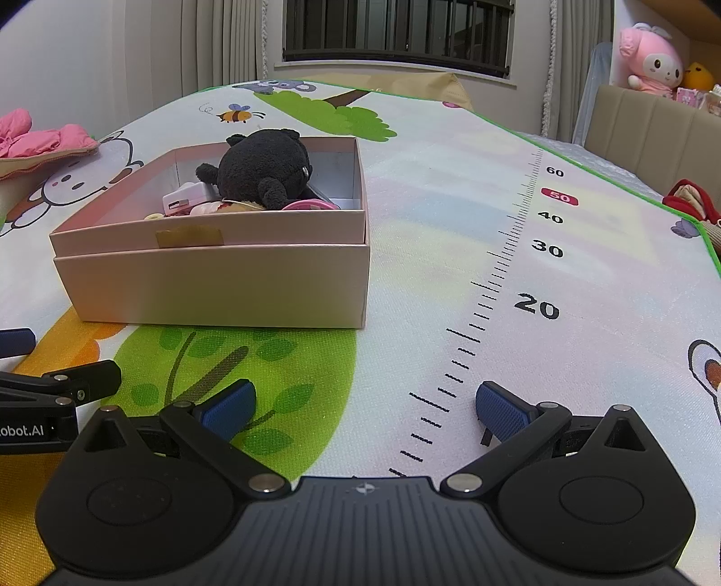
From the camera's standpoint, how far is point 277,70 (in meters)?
1.582

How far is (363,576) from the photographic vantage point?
3.5cm

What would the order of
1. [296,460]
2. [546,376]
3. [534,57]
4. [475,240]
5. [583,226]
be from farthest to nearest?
[534,57], [583,226], [475,240], [546,376], [296,460]

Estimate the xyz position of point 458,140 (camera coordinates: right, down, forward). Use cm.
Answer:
(16.3, -28.9, 52.7)

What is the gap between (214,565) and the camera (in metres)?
0.034

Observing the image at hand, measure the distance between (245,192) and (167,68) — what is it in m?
1.891

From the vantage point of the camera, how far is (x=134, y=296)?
16.0 centimetres

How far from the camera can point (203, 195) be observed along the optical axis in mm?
243

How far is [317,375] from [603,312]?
0.200 metres

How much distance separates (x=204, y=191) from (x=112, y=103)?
132.2cm

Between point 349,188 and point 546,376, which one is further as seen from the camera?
point 349,188

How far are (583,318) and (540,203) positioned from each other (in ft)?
0.768

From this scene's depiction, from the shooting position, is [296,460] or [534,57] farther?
[534,57]

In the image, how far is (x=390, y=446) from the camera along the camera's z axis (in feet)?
0.418

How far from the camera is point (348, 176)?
28.6 cm

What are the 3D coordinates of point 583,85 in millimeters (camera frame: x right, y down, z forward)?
(1329, -1339, 1399)

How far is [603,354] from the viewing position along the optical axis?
16.7 cm

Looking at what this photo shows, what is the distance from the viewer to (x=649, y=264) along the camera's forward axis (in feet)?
0.868

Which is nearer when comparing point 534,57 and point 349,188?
point 349,188

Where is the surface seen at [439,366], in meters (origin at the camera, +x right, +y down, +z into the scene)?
(0.036, 0.031, 0.163)

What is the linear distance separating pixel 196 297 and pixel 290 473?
0.103m

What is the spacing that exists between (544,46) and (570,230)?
2.079 meters

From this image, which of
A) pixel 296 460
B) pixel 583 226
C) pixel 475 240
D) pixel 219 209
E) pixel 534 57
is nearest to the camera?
pixel 296 460
